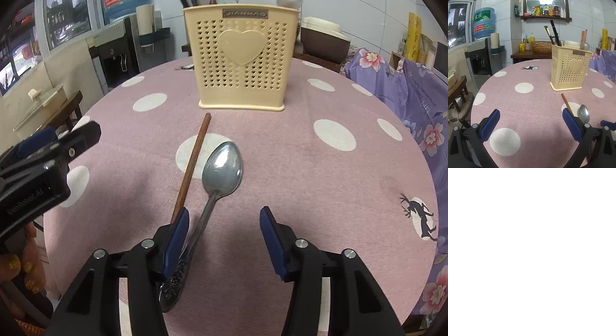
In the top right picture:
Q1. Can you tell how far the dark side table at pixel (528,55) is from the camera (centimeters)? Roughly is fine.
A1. It's 81cm away.

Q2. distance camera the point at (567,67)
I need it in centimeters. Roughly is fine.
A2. About 23cm from the camera.

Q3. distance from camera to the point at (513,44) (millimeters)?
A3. Somewhere near 878mm.

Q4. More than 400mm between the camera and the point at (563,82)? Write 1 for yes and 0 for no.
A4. 0

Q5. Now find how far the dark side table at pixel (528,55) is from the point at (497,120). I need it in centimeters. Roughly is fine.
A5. ~80cm

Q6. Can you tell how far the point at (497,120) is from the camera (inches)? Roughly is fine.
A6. I'd estimate 4in.

